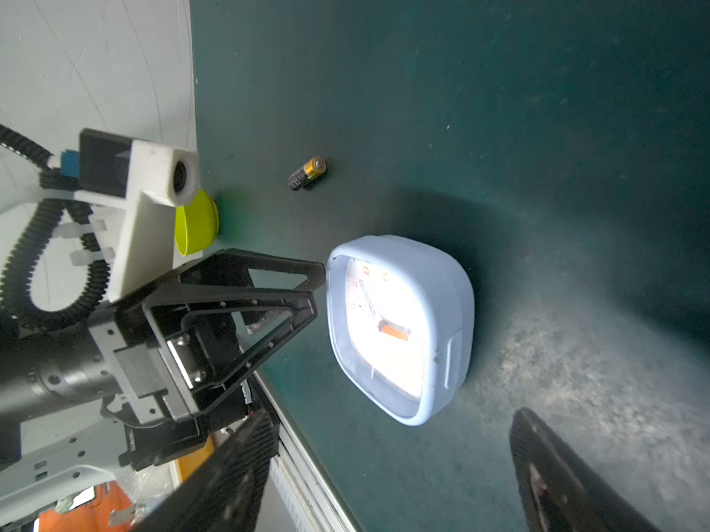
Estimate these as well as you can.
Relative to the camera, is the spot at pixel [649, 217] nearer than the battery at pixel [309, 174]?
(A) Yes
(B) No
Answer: A
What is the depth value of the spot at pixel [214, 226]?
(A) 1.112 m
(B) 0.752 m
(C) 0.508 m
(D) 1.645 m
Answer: C
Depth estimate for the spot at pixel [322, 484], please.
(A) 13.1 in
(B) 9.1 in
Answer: A
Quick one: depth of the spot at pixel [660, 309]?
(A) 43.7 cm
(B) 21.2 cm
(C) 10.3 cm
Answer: C
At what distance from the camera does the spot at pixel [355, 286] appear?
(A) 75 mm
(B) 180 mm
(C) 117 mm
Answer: B
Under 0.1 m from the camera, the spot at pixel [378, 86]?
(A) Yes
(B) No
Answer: B
